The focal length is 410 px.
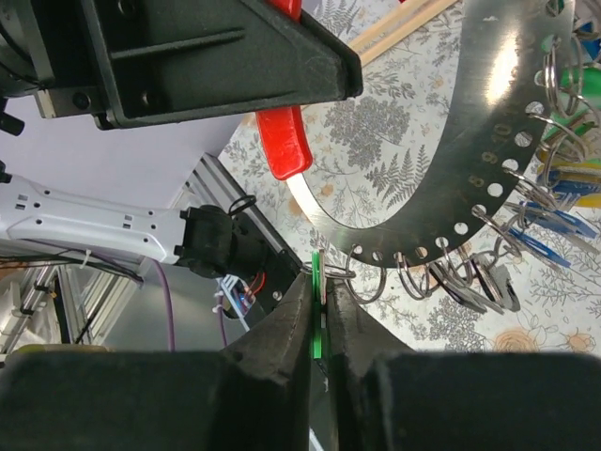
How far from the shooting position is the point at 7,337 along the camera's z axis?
1253 mm

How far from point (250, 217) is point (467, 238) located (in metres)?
0.577

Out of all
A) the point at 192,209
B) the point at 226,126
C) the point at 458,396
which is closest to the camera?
the point at 458,396

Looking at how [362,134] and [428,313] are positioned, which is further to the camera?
[362,134]

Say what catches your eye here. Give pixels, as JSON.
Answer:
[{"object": "green key", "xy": [315, 329]}, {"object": "keyring", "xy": [457, 169]}]

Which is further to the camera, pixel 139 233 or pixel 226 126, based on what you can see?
pixel 226 126

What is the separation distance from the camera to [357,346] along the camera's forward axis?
3.08 inches

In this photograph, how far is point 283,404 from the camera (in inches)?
1.90

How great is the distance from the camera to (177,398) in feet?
0.105

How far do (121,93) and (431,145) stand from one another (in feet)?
1.376

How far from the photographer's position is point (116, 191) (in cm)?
79.6

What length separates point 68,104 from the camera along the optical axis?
14.2cm

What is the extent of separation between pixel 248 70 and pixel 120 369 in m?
0.116

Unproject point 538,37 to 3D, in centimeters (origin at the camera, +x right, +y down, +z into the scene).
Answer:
(6.1, -4.8, 10.0)

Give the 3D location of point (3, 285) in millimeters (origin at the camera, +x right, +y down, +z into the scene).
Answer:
(-907, 183, 1281)

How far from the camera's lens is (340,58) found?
12.0cm

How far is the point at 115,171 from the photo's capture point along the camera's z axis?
775 millimetres

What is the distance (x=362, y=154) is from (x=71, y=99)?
1.497 feet
